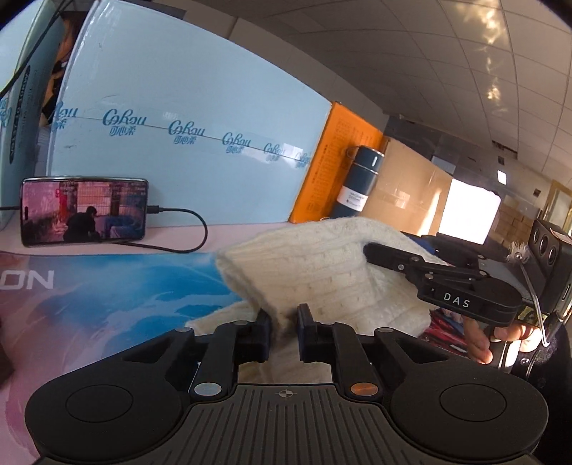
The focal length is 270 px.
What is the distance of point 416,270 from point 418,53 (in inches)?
133.04

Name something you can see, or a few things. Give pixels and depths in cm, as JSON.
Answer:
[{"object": "blue carton", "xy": [186, 107], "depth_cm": 28.7}, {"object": "table", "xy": [107, 286], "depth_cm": 20.6}]

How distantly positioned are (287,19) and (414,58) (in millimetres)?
1650

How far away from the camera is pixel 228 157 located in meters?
0.380

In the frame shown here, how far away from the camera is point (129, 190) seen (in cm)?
26.8

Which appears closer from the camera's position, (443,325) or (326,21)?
(443,325)

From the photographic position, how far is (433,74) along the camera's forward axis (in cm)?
250.4

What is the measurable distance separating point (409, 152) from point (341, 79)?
14.435 ft

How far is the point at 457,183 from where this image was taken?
24.84 inches

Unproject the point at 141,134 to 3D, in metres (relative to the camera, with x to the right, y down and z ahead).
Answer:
(-0.173, -0.133, 0.261)

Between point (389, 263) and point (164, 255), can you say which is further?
point (164, 255)

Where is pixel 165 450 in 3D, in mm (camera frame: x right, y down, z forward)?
(-24, 41, 38)

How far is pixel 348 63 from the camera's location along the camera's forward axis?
3.333 metres

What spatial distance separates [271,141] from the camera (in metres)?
0.427

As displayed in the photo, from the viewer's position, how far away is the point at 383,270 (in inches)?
7.50

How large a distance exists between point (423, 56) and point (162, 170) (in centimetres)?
336.3

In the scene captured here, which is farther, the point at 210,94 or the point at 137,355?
the point at 210,94

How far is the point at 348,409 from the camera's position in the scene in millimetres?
53
